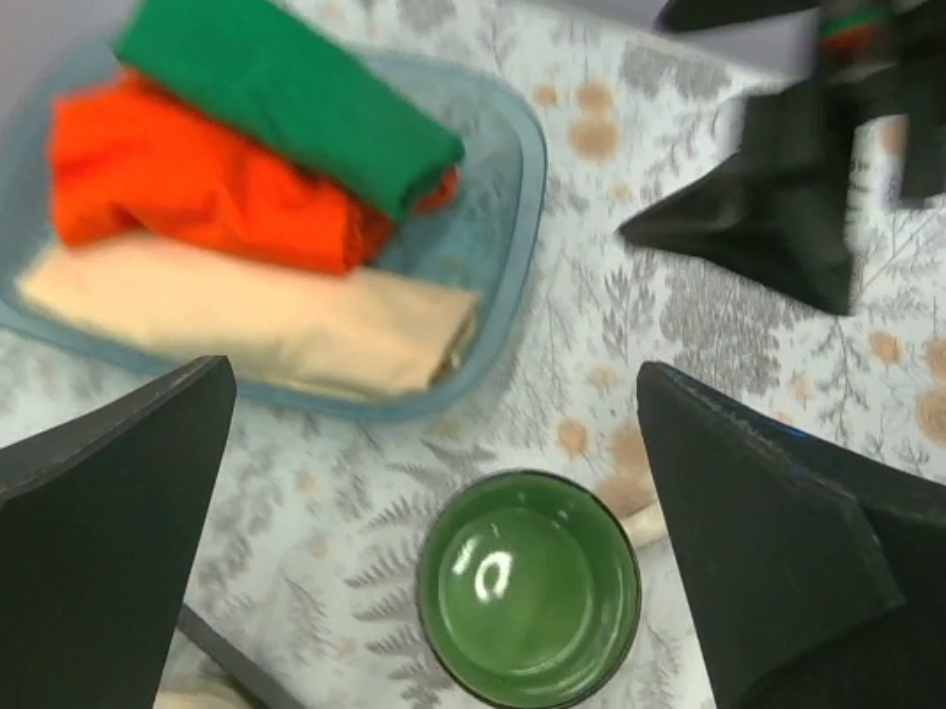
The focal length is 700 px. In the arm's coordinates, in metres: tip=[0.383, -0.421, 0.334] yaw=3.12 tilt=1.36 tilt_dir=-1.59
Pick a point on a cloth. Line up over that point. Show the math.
Cloth: pixel (227, 50)
Going straight down, the gripper lands at: (453, 526)
Gap right in the image ≈ -0.142 m
Gap up in the image ≈ 0.287 m
Image right, in the arm's axes = (cos(yaw), sin(yaw)) = (cos(3.12), sin(3.12)) = (-1.000, 0.022)
Image up, in the arm's axes = (-sin(yaw), cos(yaw)) = (-0.022, -1.000)
Move = gap right * image right + gap up * image up = -0.142 * (-1.000, 0.022) + 0.287 * (-0.022, -1.000) = (0.136, -0.290) m
Target = tip + move = (0.383, -0.421) + (0.136, -0.290) = (0.519, -0.711) m
Length of the move = sqrt(0.136^2 + (-0.290)^2) = 0.320 m
Lined up already (within 0.02 m)? 0.320 >= 0.02, so no
